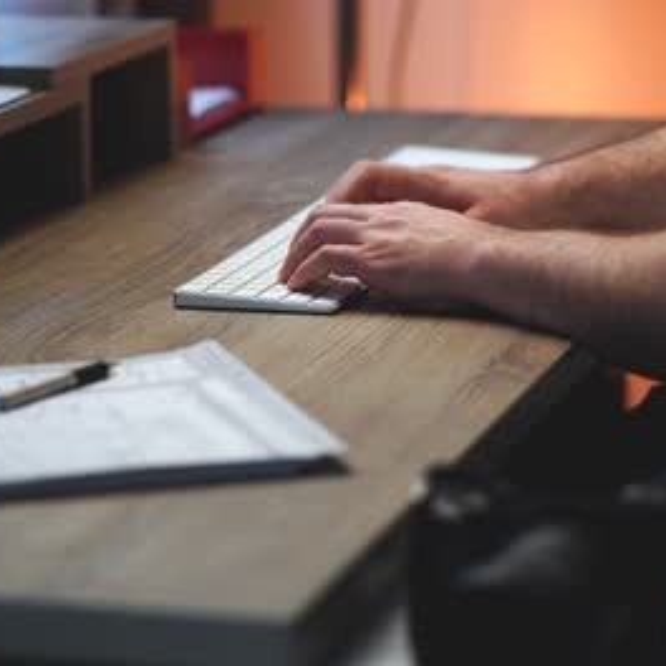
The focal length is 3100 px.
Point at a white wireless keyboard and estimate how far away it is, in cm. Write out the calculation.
Location: (273, 245)
Edges: (177, 306), (525, 155)
Size in the image = √((525 − 177)² + (306 − 155)²) = 379 px
True size ≈ 29.4 cm
Distance = focal length × true size / size in the image = 3100 × 29.4 / 379 = 240.5 cm
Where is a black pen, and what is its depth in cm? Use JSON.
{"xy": [54, 387], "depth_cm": 212.3}
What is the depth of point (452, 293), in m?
2.33
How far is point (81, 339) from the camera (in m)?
2.29
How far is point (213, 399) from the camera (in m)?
2.11
